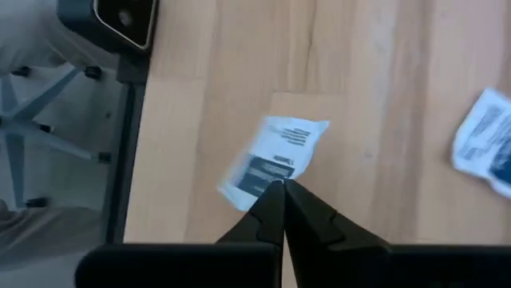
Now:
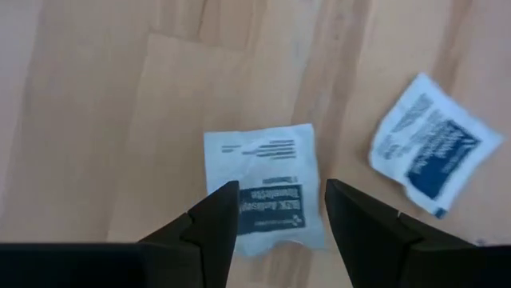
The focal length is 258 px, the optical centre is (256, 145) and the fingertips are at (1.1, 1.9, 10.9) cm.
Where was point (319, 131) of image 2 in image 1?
[405, 146]
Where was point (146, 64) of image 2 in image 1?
[272, 113]
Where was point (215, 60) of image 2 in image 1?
[319, 104]
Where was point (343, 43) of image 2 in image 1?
[414, 77]
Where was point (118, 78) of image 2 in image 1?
[254, 125]
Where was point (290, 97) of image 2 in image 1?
[377, 124]
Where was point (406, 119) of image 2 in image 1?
[480, 126]
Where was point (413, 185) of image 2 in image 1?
[498, 178]
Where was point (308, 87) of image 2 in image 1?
[391, 115]
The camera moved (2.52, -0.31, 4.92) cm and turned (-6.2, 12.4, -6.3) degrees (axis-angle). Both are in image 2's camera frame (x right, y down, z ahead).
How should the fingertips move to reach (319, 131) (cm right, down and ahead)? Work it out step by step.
Match in image 1: (405, 146)
Lens distortion: small
Without the rotation = (405, 146) rotated by (6.2, -12.4, 6.3) degrees = (339, 131)
Parallax in x = 339 - 319 = 20 px
Pixels from centre = 339 - 256 = 83 px
Depth = (focal length · move right - pixels from centre · move ahead) / parallax = (258 · 2.52 - 83 · 4.92) / 20 = (650.16 - 408.36) / 20 = 241.8 / 20 = 12.1 cm
Right of the camera = (x - centre x) · depth / focal length = (319 - 256) · 12.1 / 258 = 3.0 cm
Down from the camera = (y - centre y) · depth / focal length = (131 - 145) · 12.1 / 258 = -0.7 cm
Offset = (right, down, depth) - fingertips = (3.0, -0.7, 12.1) - (1.1, 1.9, 10.9) = (1.9, -2.6, 1.2) cm
Between the fingers? no
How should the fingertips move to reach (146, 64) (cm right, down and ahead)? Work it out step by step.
Match in image 1: (272, 113)
Lens distortion: small
Without the rotation = (272, 113) rotated by (6.2, -12.4, 6.3) degrees = (221, 83)
Parallax in x = 221 - 146 = 75 px
Pixels from centre = 221 - 256 = -35 px
Depth = (focal length · move right - pixels from centre · move ahead) / parallax = (258 · 2.52 - (-35) · 4.92) / 75 = (650.16 - (-172.2)) / 75 = 822.36 / 75 = 11.0 cm
Right of the camera = (x - centre x) · depth / focal length = (146 - 256) · 11.0 / 258 = -4.7 cm
Down from the camera = (y - centre y) · depth / focal length = (64 - 145) · 11.0 / 258 = -3.5 cm
Offset = (right, down, depth) - fingertips = (-4.7, -3.5, 11.0) - (1.1, 1.9, 10.9) = (-5.8, -5.4, 0.1) cm
Between the fingers? no
